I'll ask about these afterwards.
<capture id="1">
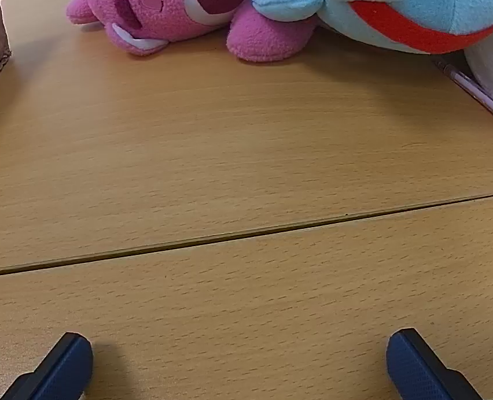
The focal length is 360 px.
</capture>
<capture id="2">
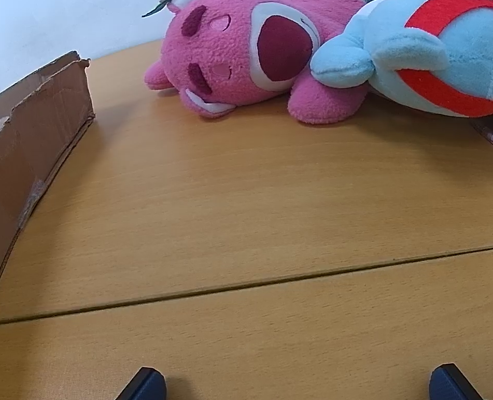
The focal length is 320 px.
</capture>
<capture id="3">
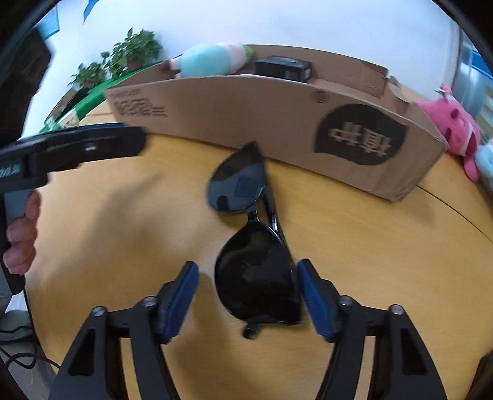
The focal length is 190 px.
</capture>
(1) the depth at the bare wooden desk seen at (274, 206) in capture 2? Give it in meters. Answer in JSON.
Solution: {"answer_m": 0.174}
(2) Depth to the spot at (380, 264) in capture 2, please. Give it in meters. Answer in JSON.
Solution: {"answer_m": 0.136}
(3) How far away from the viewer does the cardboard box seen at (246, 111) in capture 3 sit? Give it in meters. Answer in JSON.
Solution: {"answer_m": 0.149}
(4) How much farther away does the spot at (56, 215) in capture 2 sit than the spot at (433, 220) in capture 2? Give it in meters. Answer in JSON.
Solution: {"answer_m": 0.051}
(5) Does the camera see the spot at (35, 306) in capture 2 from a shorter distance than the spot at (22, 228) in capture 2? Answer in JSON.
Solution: {"answer": true}
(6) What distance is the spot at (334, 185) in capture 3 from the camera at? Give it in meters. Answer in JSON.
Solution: {"answer_m": 0.162}
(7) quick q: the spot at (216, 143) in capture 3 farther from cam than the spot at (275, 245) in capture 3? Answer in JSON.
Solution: {"answer": true}
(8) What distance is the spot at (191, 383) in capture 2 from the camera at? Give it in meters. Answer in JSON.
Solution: {"answer_m": 0.106}
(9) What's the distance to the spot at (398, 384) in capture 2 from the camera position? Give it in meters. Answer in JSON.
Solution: {"answer_m": 0.092}
